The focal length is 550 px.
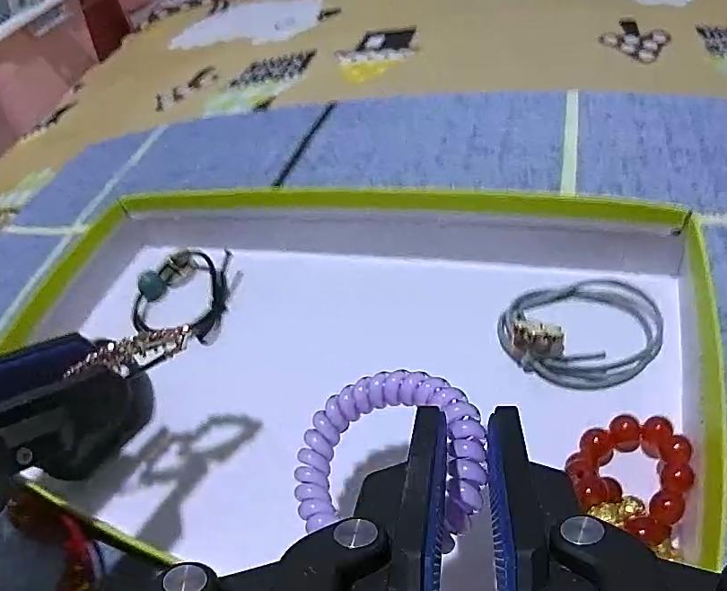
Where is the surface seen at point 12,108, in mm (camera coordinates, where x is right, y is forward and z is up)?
(-696, 866, 345)

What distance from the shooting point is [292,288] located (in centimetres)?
23.7

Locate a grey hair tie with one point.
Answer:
[581,333]

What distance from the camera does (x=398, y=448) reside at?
0.172m

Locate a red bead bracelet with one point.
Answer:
[644,474]

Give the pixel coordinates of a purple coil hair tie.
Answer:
(374, 401)

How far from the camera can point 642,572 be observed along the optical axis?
0.064 metres

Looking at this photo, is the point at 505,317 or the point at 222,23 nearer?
the point at 505,317

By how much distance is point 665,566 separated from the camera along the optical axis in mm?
68

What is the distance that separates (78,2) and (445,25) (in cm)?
90.5

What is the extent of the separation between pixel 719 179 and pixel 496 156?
0.367ft

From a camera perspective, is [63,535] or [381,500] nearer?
[381,500]

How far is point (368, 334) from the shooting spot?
20.8 centimetres

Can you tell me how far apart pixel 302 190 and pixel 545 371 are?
4.93 inches

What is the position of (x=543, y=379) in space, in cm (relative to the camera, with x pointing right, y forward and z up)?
(5.8, 17.3, -2.8)

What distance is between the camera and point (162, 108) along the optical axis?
63.4cm

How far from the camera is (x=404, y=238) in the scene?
0.225 metres

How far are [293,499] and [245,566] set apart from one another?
0.089 feet

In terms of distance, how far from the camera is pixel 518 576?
7.1cm

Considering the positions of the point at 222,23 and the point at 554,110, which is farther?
the point at 222,23
